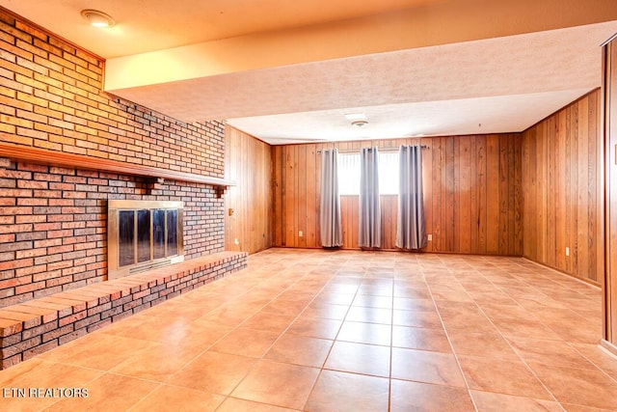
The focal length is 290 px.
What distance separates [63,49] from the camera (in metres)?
2.39

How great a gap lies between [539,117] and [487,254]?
2.58m

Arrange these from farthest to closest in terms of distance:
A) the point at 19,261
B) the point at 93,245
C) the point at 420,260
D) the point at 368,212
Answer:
the point at 368,212, the point at 420,260, the point at 93,245, the point at 19,261

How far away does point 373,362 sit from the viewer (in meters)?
1.78

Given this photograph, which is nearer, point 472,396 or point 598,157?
point 472,396

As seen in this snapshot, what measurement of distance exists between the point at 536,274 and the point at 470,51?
349cm

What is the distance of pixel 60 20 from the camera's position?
6.98 feet

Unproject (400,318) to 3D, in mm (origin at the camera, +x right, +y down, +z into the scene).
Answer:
(778, 953, 2480)

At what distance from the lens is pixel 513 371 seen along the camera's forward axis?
5.48ft

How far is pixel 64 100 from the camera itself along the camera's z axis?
2408 millimetres

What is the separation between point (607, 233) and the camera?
1929 millimetres

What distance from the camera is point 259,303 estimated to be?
285 cm

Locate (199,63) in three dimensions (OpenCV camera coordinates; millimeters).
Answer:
(-915, -1194, 2457)

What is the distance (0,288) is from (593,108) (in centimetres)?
587

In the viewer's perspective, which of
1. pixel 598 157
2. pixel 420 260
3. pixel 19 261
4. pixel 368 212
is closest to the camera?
pixel 19 261

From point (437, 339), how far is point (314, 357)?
913 millimetres

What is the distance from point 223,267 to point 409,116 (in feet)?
11.6

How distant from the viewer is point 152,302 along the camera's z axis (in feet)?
9.02

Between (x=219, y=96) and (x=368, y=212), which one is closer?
(x=219, y=96)

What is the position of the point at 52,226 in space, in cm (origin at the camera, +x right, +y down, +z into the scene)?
(-201, 16, 230)

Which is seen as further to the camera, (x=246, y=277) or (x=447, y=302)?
(x=246, y=277)

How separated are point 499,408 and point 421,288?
2.09m

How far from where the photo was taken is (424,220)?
19.6 ft
